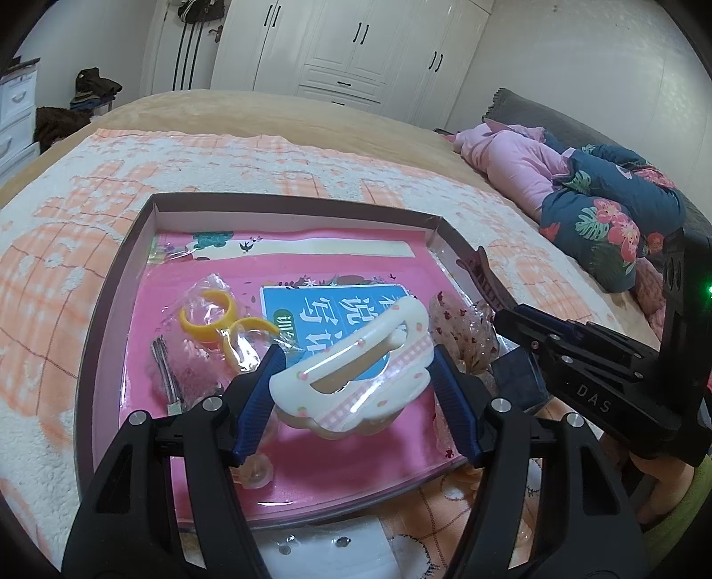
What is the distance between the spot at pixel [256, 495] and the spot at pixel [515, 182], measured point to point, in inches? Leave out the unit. 36.6
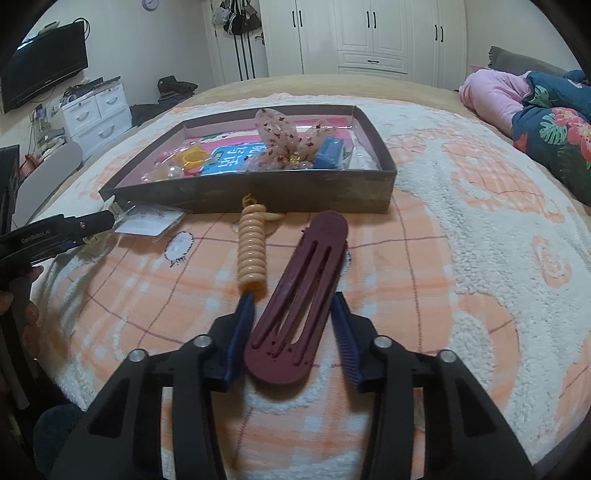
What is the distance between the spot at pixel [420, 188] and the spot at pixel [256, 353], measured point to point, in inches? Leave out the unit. 7.8
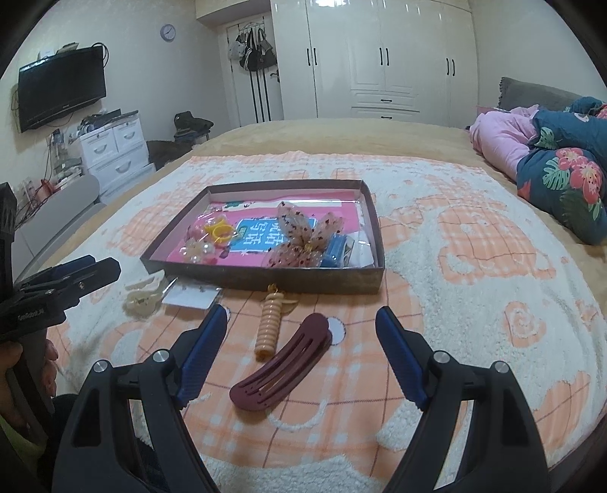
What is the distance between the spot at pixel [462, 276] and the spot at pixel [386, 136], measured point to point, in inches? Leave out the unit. 34.4
